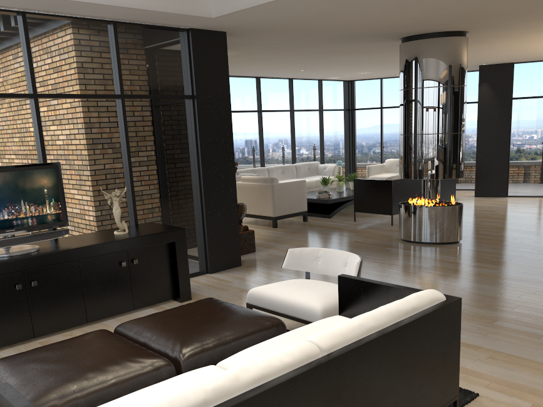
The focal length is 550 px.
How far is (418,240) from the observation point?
7.61m

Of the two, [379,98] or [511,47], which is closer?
[511,47]

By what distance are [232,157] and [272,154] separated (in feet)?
19.7

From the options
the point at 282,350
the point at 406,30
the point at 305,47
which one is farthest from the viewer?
the point at 305,47

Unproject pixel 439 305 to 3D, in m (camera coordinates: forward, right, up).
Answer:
(2.72, 0.85, -0.51)

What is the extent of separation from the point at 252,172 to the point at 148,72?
233 inches

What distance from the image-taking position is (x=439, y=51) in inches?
282

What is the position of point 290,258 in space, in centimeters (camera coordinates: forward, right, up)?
(455, 16, -45)

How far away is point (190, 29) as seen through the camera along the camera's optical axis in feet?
20.3

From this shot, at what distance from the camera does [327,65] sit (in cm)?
1048

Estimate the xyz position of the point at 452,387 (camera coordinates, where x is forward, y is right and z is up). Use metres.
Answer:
(2.83, 0.96, -0.97)

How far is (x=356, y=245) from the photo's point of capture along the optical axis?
771 centimetres

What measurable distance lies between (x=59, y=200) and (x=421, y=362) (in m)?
3.55

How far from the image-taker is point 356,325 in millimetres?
2360

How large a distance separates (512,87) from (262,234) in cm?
639

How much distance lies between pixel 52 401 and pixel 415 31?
612 cm

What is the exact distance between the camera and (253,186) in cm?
965

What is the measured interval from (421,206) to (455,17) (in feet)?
8.04

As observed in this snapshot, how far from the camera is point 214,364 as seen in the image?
3.16 m

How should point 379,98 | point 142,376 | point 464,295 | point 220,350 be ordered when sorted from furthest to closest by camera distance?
point 379,98
point 464,295
point 220,350
point 142,376

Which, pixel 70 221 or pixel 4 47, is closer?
pixel 4 47

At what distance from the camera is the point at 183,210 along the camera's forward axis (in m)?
6.36

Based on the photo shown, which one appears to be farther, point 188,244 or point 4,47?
point 188,244
